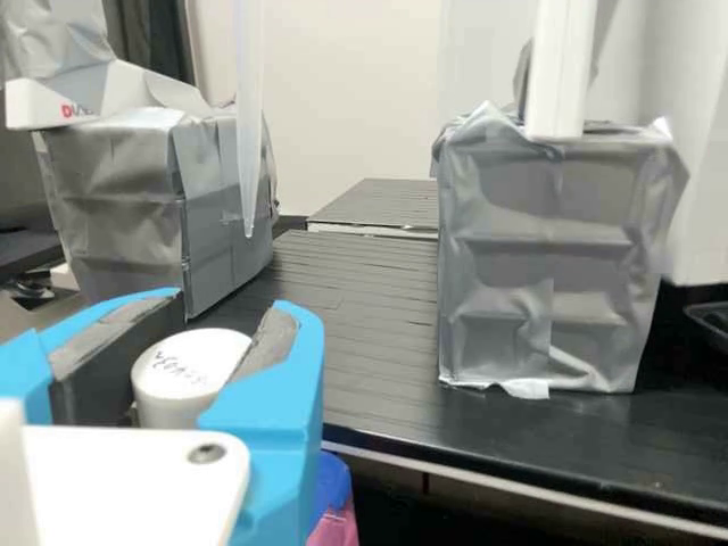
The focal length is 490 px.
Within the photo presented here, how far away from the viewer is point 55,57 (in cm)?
25.8

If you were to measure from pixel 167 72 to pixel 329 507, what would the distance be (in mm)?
1085

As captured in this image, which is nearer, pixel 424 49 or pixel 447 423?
pixel 447 423

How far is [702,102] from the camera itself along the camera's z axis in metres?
0.206

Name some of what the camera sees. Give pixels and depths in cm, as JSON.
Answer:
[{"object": "white cap", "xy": [188, 369], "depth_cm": 11.2}]

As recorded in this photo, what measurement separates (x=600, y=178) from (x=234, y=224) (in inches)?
8.28

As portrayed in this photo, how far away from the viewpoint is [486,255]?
207mm

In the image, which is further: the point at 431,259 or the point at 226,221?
the point at 431,259

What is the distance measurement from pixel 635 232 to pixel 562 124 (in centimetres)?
5.3

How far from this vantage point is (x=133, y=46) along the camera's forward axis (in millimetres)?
1036

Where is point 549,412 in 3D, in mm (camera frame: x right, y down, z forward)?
(76, 58, 209)

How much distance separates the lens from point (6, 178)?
956 mm

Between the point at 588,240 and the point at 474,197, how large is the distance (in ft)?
0.159

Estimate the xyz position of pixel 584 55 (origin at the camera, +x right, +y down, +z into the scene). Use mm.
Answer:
(76, -77, 177)

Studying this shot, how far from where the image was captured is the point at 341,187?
106.1cm

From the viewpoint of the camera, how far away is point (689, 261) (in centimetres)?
22.4

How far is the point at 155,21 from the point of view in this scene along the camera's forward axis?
101.7 cm
